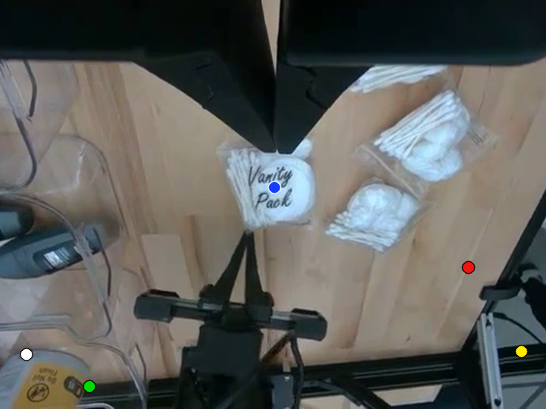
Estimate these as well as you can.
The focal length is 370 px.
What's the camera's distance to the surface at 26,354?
The scene depth at the surface at 26,354 is 53.2 cm.
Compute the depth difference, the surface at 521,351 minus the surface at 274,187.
Depth-wise, the surface at 521,351 exceeds the surface at 274,187 by 26.5 cm.
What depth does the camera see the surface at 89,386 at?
From the lens, the surface at 89,386 is about 59.9 cm away.
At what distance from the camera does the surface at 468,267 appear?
The estimated depth of the surface at 468,267 from the camera is 48.0 cm.
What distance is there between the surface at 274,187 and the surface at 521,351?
The surface at 274,187 and the surface at 521,351 sit about 58.7 cm from each other.
